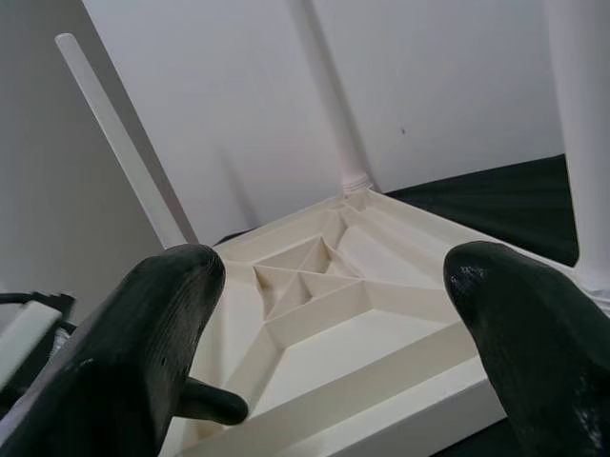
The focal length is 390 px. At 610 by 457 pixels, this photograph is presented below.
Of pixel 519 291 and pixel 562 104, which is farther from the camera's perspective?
pixel 562 104

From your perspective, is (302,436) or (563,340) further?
(302,436)

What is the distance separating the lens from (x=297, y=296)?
1.326 feet

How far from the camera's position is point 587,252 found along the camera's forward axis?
9.24 inches

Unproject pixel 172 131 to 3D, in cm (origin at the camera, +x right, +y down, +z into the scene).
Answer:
(-30.0, -20.3, 84.6)

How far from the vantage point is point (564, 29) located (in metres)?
0.202

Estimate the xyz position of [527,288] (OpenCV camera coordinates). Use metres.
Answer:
(0.040, 0.012, 0.070)

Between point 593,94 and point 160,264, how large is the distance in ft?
0.762

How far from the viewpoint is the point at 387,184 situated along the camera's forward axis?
0.706 m

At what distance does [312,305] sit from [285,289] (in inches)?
2.27

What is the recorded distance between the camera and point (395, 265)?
409 mm

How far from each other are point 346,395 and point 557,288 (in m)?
0.187

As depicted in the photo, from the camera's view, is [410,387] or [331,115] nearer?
[410,387]

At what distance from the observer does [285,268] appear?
0.491 m

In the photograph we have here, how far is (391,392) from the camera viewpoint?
23.3cm

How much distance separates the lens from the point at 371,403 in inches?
9.08

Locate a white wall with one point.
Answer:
[428,86]
